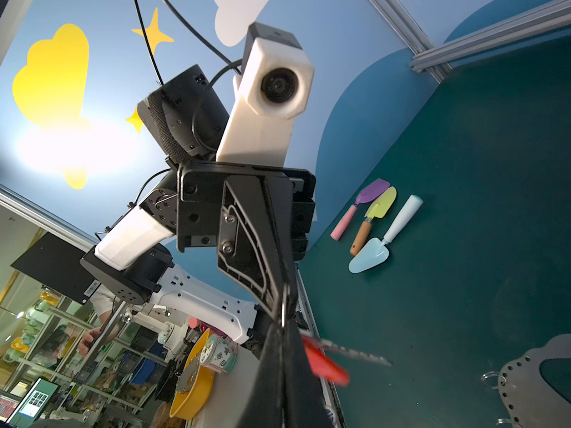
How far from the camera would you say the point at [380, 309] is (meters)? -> ~0.457 m
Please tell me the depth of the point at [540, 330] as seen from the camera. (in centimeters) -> ~27.8 cm
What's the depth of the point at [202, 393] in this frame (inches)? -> ~31.1 in
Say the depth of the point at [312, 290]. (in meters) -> ~0.660 m
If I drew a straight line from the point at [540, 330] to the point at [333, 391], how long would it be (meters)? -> ~0.314 m
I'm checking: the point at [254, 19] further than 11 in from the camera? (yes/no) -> yes
